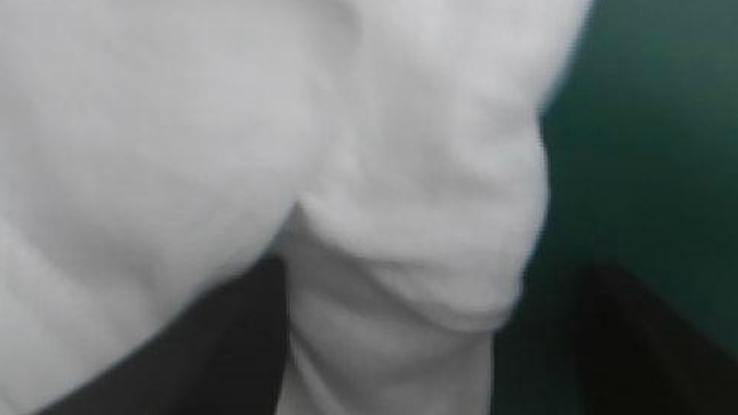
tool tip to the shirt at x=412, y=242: 1.6 cm
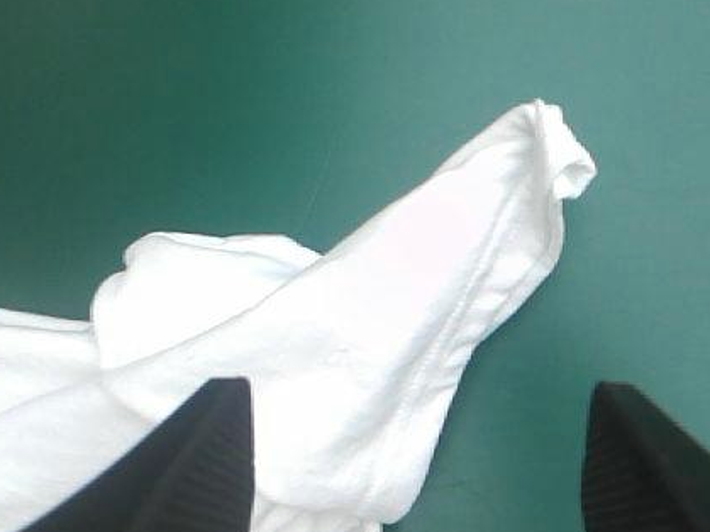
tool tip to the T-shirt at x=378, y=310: 18.4 cm
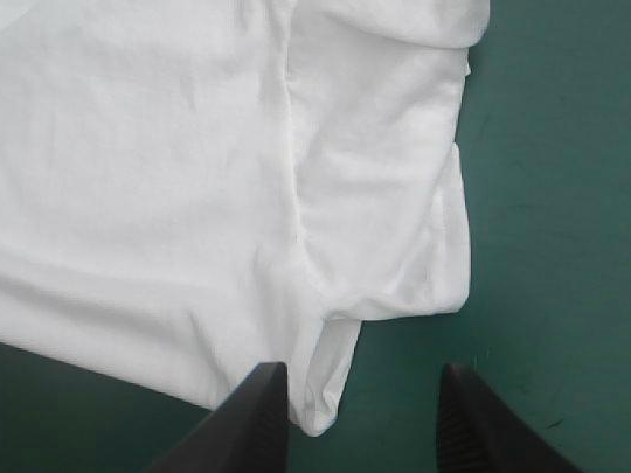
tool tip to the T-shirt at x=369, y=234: 16.4 cm
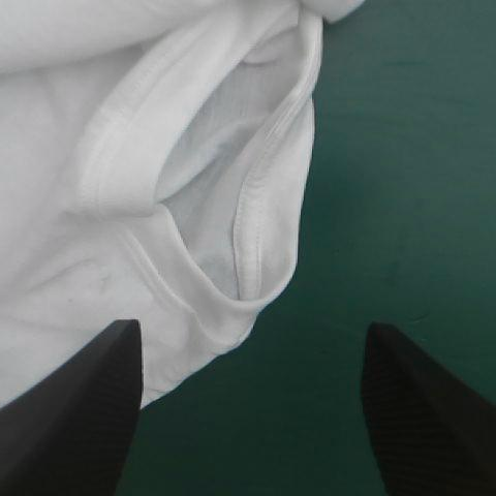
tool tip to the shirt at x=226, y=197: 8.9 cm
